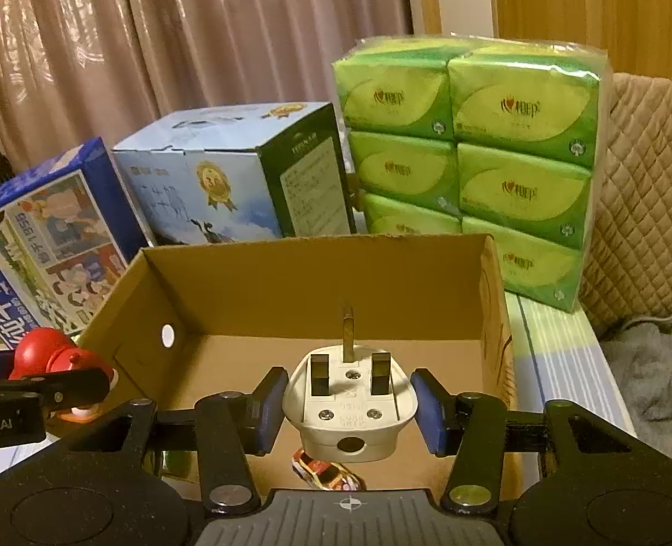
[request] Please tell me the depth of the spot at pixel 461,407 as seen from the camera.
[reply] 94 millimetres.
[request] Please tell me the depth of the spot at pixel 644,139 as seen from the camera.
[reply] 415 millimetres.
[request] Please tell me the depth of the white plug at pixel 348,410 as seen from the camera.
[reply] 121 millimetres.
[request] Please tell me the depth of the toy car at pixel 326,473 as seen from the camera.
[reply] 286 millimetres.
